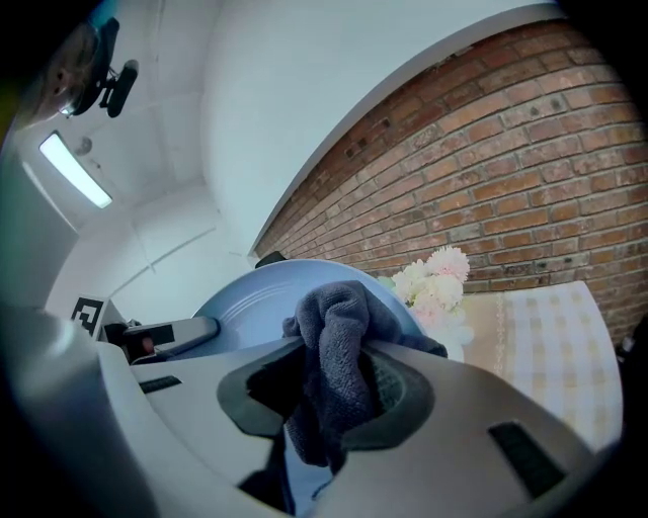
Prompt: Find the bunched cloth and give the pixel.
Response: 340,324

